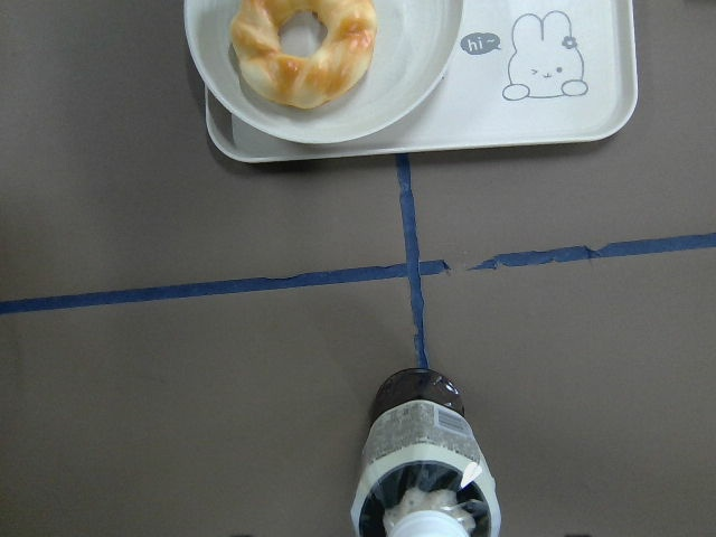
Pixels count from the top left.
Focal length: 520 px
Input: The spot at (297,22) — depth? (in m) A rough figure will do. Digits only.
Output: 0.38
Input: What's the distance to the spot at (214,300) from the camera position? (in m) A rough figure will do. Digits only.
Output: 0.40
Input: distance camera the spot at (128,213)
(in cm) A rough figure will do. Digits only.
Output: 40
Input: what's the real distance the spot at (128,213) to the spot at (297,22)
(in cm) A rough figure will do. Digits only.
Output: 19
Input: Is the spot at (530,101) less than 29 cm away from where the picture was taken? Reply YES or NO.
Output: NO
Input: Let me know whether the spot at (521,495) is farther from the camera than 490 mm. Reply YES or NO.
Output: NO
